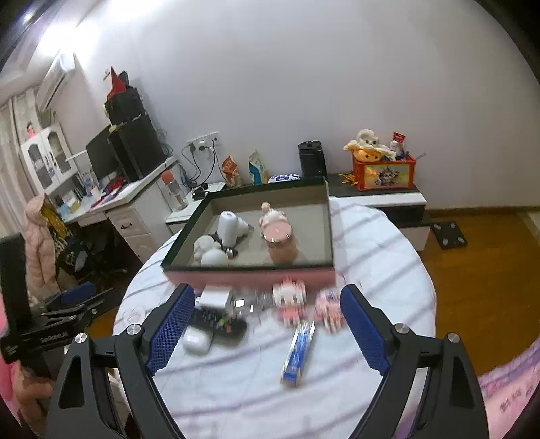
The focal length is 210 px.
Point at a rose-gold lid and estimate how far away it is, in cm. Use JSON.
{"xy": [276, 232], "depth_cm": 31.3}
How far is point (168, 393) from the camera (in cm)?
19.3
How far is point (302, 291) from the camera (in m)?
0.253
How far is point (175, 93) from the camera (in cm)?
100.0
